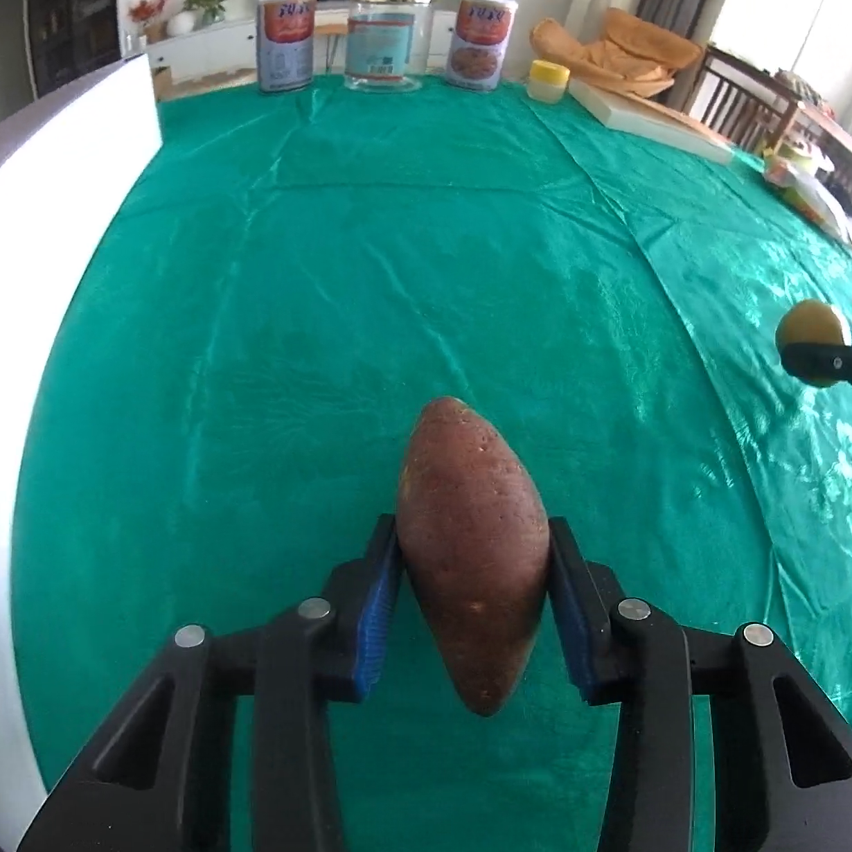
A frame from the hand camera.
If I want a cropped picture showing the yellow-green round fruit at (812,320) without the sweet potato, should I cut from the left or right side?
Left
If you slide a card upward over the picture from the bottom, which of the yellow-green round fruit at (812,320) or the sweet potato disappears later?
The yellow-green round fruit
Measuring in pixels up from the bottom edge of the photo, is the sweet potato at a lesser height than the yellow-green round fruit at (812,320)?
Yes
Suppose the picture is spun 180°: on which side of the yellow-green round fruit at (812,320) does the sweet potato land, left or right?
Right
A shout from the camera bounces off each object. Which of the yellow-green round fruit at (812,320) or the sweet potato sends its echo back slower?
The yellow-green round fruit
